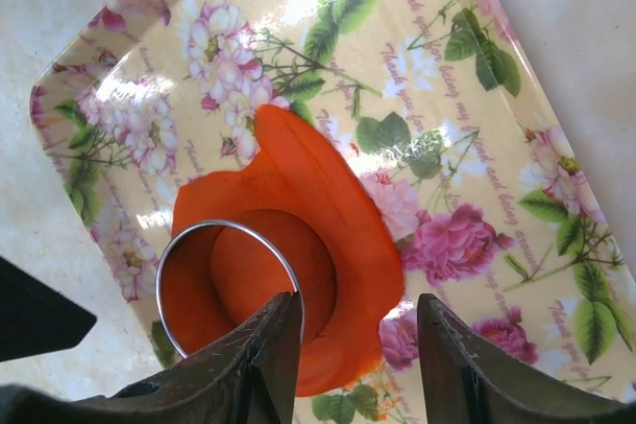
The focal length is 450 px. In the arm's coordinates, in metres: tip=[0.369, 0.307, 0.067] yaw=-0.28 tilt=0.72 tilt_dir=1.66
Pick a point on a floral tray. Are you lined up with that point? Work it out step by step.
Floral tray: pixel (124, 89)
Spot straight below the gripper: (388, 272)
Gap right in the picture ~ -0.134 m
Gap up in the picture ~ 0.078 m
Picture right, in the arm's axes = (cos(yaw), sin(yaw)) = (cos(-0.28), sin(-0.28)) = (0.961, -0.276)
Picture up, in the arm's axes = (-sin(yaw), cos(yaw)) = (0.276, 0.961)
Move = gap right * picture right + gap up * picture up = -0.134 * (0.961, -0.276) + 0.078 * (0.276, 0.961) = (-0.107, 0.112) m
Goal = tip + move = (0.369, 0.307) + (-0.107, 0.112) = (0.262, 0.419) m
Length of the move = sqrt((-0.107)**2 + 0.112**2) = 0.155 m
Lined up (within 0.02 m)? 0.155 >= 0.02, so no
